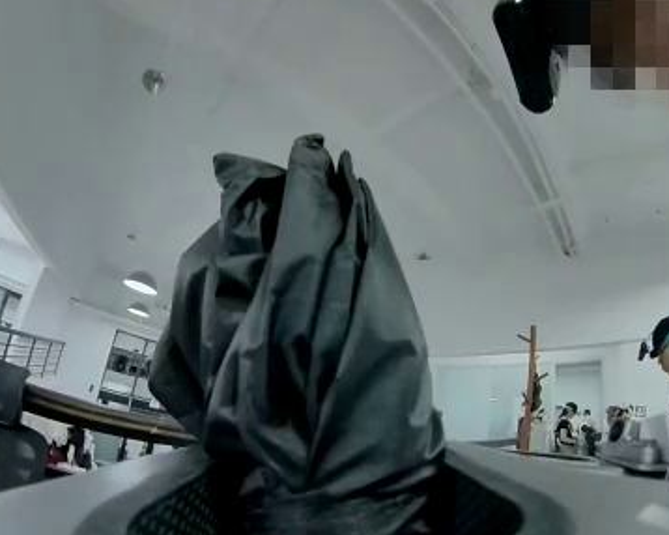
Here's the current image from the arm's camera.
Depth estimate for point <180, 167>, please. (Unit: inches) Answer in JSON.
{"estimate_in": 130.5}

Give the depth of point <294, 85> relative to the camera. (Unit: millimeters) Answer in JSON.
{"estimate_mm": 2367}

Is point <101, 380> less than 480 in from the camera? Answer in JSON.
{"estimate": true}

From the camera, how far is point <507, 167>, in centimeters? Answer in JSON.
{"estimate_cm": 263.1}

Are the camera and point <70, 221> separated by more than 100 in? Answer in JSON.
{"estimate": true}

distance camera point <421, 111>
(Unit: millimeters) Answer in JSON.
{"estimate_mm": 2388}

